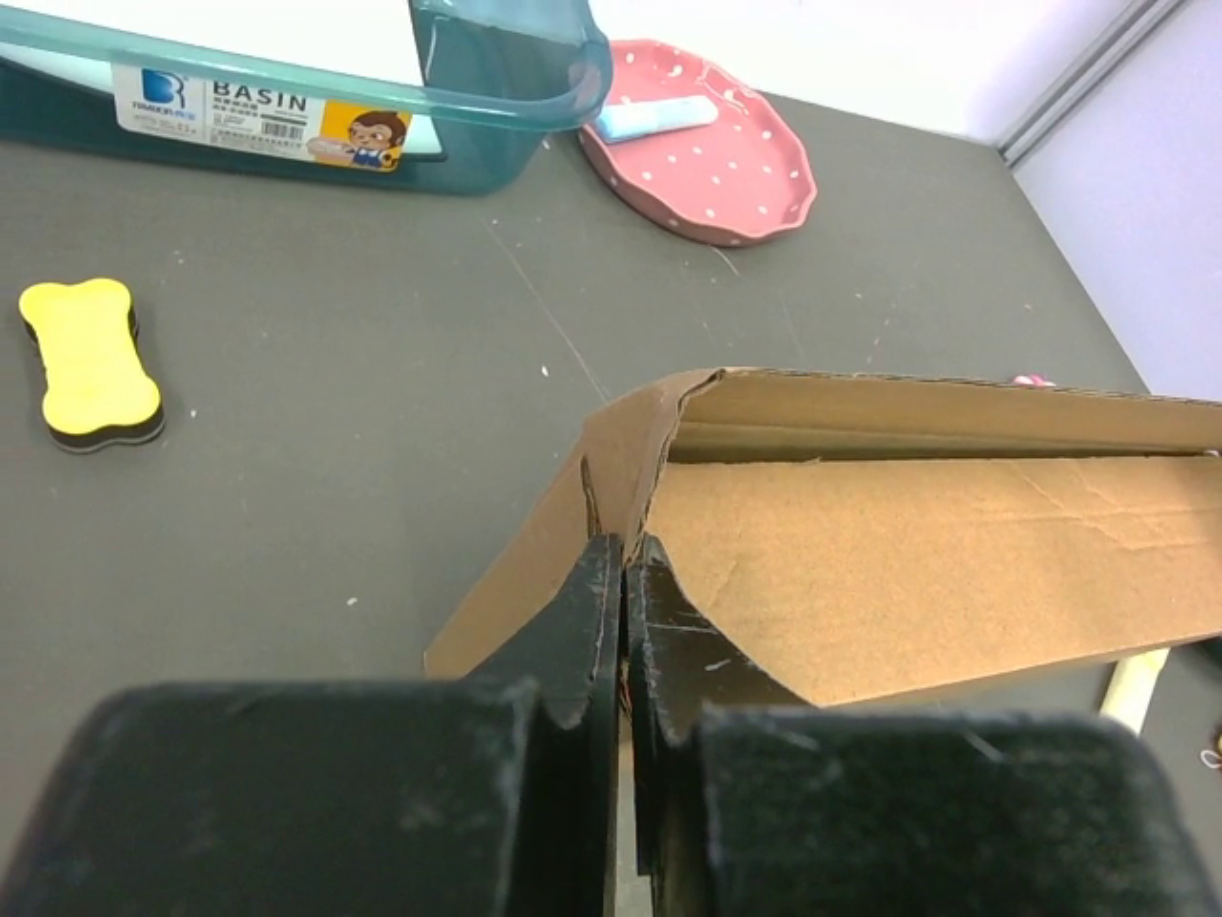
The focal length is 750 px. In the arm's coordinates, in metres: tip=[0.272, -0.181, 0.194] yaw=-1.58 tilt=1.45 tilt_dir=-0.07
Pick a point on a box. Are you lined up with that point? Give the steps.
Box: pixel (888, 535)
Where the gripper would land if it went straight down: (625, 556)
Error right in the image ≈ 0.079 m
Error up in the image ≈ 0.025 m
Image right, in the arm's axes = (cos(yaw), sin(yaw)) = (cos(-1.58), sin(-1.58)) = (-0.009, -1.000)
Image up, in the arm's axes = (-sin(yaw), cos(yaw)) = (1.000, -0.009)
Move = error right × image right + error up × image up = 0.079 × (-0.009, -1.000) + 0.025 × (1.000, -0.009) = (0.024, -0.079) m
New position = tip + move = (0.272, -0.181) + (0.024, -0.079) = (0.296, -0.260) m
Distance to move = √(0.024² + (-0.079)²) = 0.083 m
Lined up (within 0.02 m)? 0.083 ≥ 0.02, so no
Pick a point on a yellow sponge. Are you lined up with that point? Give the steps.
Yellow sponge: pixel (100, 402)
Where the gripper would land if it went straight down: (625, 556)
Error right in the image ≈ -0.151 m
Error up in the image ≈ 0.108 m
Image right, in the arm's axes = (cos(yaw), sin(yaw)) = (cos(-1.58), sin(-1.58)) = (-0.009, -1.000)
Image up, in the arm's axes = (-sin(yaw), cos(yaw)) = (1.000, -0.009)
Move = error right × image right + error up × image up = -0.151 × (-0.009, -1.000) + 0.108 × (1.000, -0.009) = (0.109, 0.150) m
New position = tip + move = (0.272, -0.181) + (0.109, 0.150) = (0.381, -0.031) m
Distance to move = √(0.109² + 0.150²) = 0.185 m
Lined up (within 0.02 m)? 0.185 ≥ 0.02, so no
